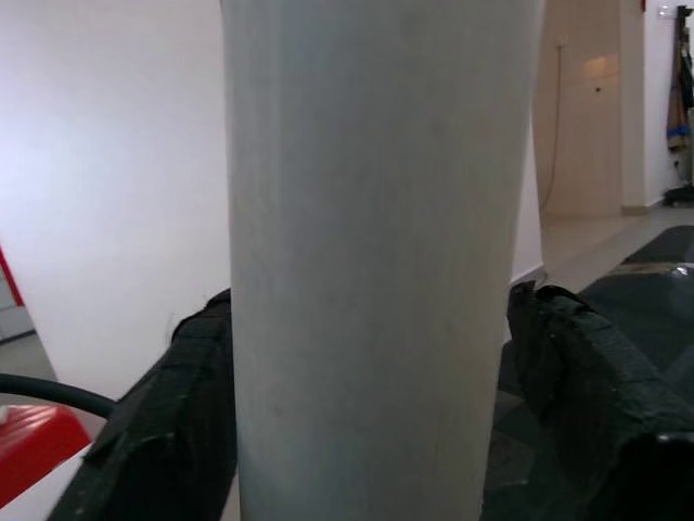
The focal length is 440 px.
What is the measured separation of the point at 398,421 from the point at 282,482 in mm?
20

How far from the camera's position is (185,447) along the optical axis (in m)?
0.060

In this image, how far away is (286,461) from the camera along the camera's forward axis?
0.203 feet

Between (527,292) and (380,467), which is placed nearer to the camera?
(380,467)

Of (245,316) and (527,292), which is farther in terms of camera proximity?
(527,292)

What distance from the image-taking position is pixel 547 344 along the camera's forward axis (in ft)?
0.255

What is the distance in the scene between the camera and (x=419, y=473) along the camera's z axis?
0.061 meters

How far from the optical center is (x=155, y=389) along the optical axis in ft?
0.209

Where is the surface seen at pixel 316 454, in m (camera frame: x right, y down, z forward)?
(-0.004, 0.027, 0.060)

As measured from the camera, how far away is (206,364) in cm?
6.8

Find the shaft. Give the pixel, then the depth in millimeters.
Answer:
(368, 262), 54 millimeters

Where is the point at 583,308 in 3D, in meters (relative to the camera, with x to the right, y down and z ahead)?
(0.043, 0.010, 0.080)

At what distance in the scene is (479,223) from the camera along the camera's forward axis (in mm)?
58

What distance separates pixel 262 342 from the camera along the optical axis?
0.061m

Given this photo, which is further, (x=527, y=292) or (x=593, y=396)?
(x=527, y=292)

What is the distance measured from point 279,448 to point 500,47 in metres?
0.061

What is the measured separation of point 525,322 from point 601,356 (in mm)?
20
